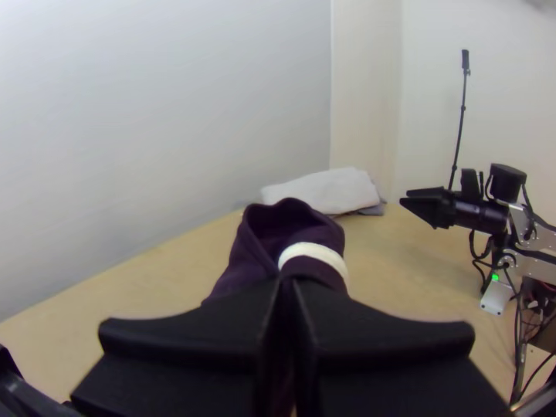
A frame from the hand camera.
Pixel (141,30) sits 19.4 inches from the camera.
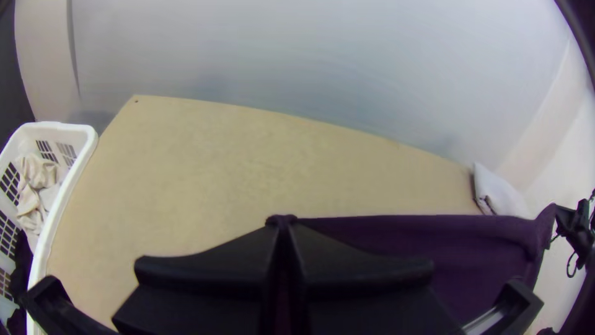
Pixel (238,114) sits 15.2 inches from the camera.
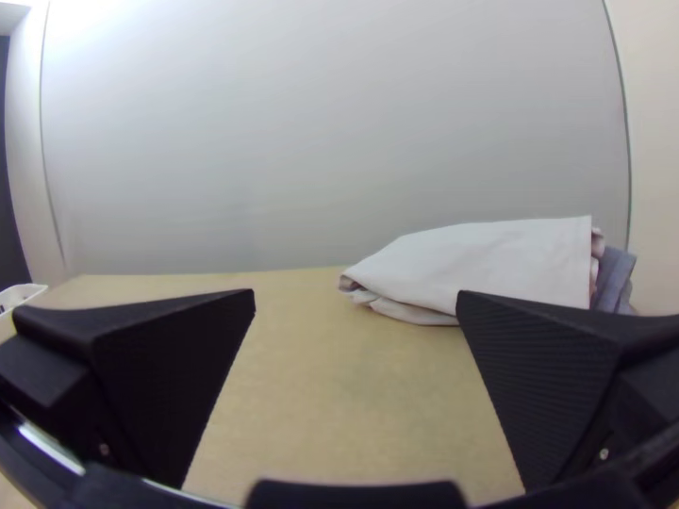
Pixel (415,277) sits 13.8 inches from the camera.
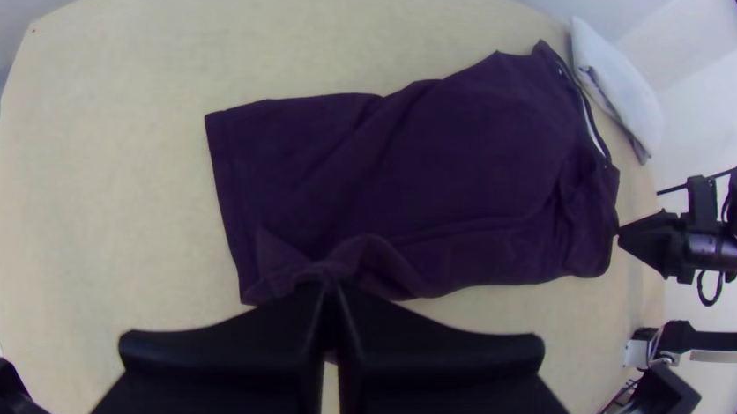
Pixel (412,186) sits 9.6 inches from the camera.
